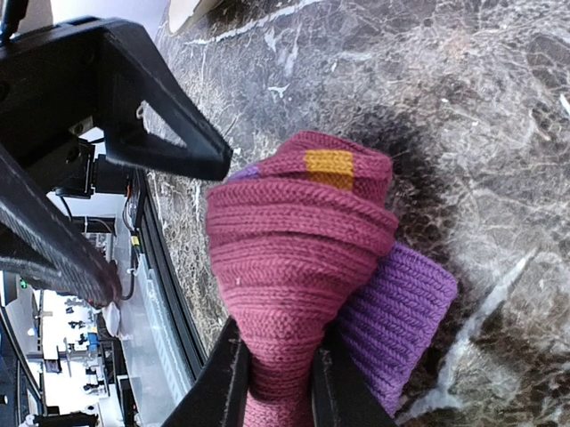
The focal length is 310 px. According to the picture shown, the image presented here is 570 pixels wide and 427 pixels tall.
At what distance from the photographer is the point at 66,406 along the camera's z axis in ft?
7.187

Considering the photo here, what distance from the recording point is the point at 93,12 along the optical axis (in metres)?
0.431

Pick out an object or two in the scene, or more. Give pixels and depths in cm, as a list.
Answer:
- magenta sock (298, 267): 6.1 cm

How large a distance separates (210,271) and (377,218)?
5.86 inches

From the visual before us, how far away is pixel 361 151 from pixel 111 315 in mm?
713

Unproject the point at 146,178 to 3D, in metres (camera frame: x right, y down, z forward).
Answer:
(-0.174, -0.048, 0.383)

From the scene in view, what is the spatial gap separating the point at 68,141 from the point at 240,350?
119 millimetres

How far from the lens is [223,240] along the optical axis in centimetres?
7.0

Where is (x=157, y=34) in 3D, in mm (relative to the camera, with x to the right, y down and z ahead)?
(-221, -335, 470)

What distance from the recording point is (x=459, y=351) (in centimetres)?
6.6

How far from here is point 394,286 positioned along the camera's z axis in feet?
0.227

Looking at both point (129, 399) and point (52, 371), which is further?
point (52, 371)

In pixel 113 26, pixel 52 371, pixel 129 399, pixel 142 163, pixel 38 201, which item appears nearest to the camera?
pixel 38 201

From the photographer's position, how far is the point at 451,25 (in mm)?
68

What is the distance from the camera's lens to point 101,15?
44.6 cm

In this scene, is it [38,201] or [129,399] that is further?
[129,399]

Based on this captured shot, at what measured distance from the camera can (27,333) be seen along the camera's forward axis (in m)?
2.347
